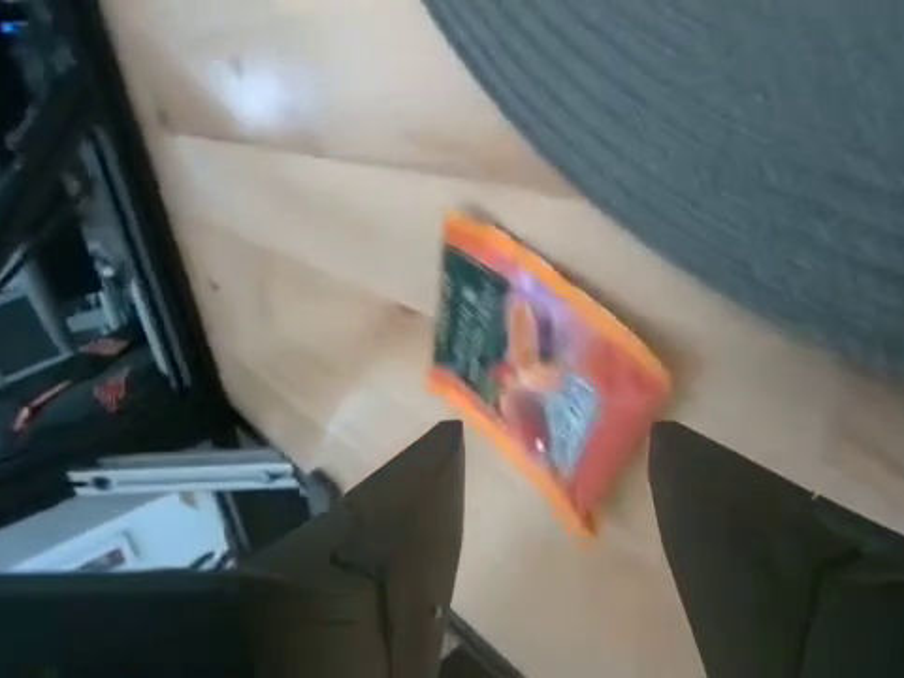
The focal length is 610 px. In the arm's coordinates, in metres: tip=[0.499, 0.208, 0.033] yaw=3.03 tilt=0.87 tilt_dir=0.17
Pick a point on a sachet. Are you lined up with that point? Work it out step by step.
Sachet: at (545, 368)
Going straight down, the gripper lands at: (675, 375)
Error right in the picture: about -0.036 m
Error up in the picture: about -0.015 m
Picture right, in the arm's axes = (cos(yaw), sin(yaw)) = (cos(3.03), sin(3.03)) = (-0.994, 0.111)
Picture up, in the arm's axes = (-sin(yaw), cos(yaw)) = (-0.111, -0.994)
Move = error right * picture right + error up * picture up = -0.036 * (-0.994, 0.111) + (-0.015) * (-0.111, -0.994) = (0.037, 0.011) m
Target = tip + move = (0.499, 0.208) + (0.037, 0.011) = (0.536, 0.219) m
Length of the move = sqrt(0.037^2 + 0.011^2) = 0.039 m
Lined up (within 0.02 m)? 0.039 >= 0.02, so no
